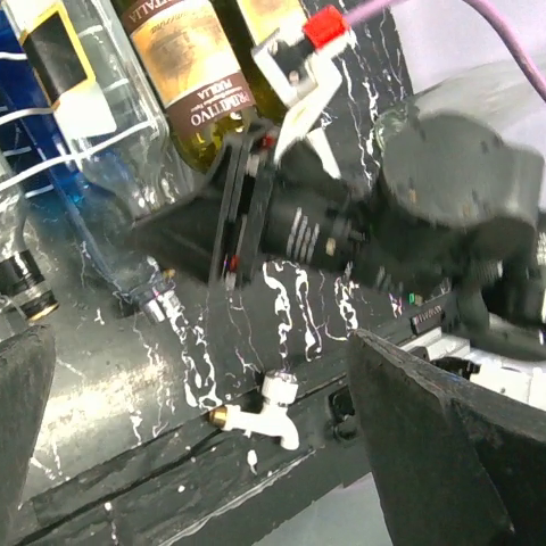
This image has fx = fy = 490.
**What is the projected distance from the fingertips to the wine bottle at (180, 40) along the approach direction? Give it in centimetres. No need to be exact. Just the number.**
28

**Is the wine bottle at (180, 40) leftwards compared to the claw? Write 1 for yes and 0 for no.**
1

